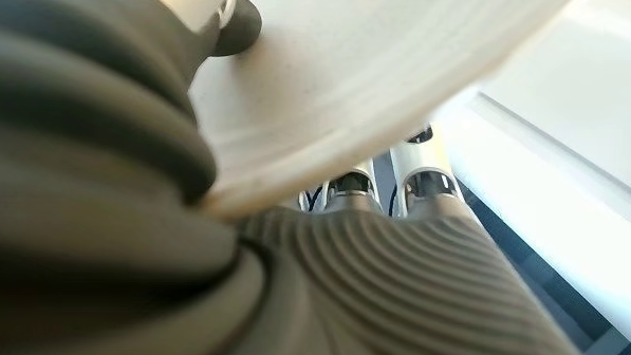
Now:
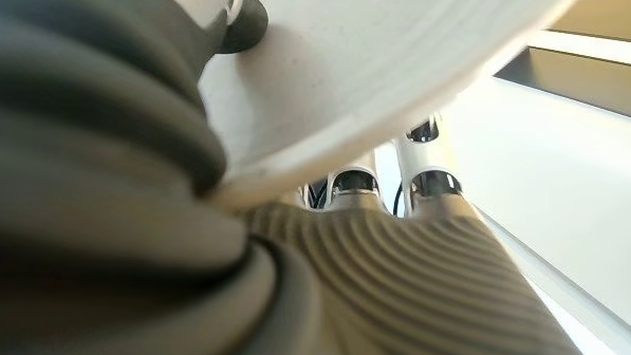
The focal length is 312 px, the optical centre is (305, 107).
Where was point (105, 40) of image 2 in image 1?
on the gripper
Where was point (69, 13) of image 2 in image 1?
on the gripper
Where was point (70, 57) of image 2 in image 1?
on the gripper
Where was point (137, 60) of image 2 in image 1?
on the gripper
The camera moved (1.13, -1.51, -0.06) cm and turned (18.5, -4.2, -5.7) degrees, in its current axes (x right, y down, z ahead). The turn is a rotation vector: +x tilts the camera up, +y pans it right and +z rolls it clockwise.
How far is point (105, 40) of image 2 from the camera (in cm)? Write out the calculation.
Same point in image 1: it moves with the camera, so can't triangulate
Depth ≈ 5.0 cm
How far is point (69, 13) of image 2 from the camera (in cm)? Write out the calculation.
Same point in image 1: it moves with the camera, so can't triangulate
Depth ≈ 4.9 cm
